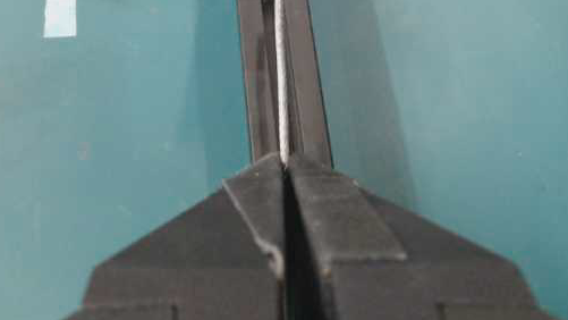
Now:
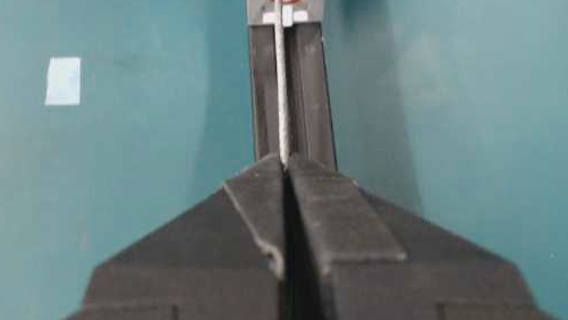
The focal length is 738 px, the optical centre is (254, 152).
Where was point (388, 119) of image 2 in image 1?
[367, 43]
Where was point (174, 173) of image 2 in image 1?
[165, 95]
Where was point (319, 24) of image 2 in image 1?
out of view
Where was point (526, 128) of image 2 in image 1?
[498, 47]
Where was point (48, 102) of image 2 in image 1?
[46, 36]
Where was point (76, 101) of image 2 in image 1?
[73, 34]
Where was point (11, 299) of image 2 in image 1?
[14, 210]
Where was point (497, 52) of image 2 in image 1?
out of view
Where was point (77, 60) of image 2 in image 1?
out of view
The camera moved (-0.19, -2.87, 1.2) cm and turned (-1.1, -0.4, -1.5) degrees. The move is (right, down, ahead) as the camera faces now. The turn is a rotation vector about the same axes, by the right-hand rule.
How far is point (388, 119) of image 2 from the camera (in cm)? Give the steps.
Match in image 1: (367, 43)
Lens distortion: small
Corrected for the turn = (367, 43) rotated by (1.1, 0.4, 1.5) degrees = (376, 31)
Shift in y = 31 − 119 = -88 px
Pixels from centre = 31 − 152 = -121 px
Depth = (focal length × move down − pixels from centre × move ahead) / shift = (738 × (-2.87) − (-121) × 1.2) / (-88) = (-2118.06 − (-145.2)) / (-88) = -1972.86 / (-88) = 22.4 cm
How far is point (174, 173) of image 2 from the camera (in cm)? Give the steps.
Match in image 1: (165, 95)
Lens distortion: small
Corrected for the turn = (165, 95) rotated by (1.1, 0.4, 1.5) degrees = (172, 79)
Shift in y = 79 − 173 = -94 px
Pixels from centre = 79 − 152 = -73 px
Depth = (focal length × move down − pixels from centre × move ahead) / shift = (738 × (-2.87) − (-73) × 1.2) / (-94) = (-2118.06 − (-87.6)) / (-94) = -2030.46 / (-94) = 21.6 cm
